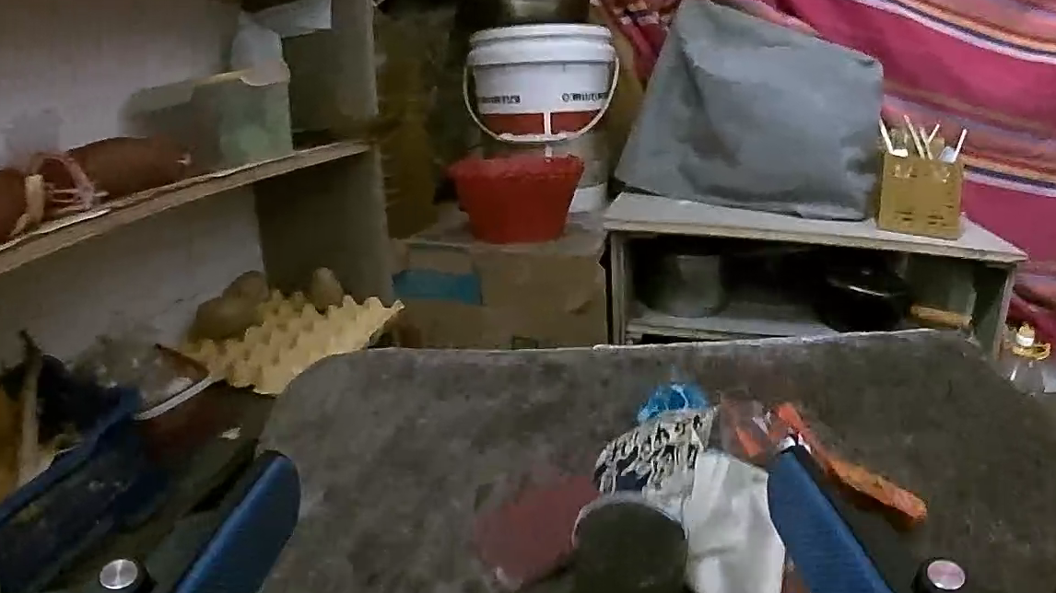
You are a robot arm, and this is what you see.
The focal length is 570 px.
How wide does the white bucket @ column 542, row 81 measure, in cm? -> 30.7 cm
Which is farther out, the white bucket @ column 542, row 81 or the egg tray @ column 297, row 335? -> the white bucket
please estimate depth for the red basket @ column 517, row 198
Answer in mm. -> 899 mm
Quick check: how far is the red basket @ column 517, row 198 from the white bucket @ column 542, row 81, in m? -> 0.279 m
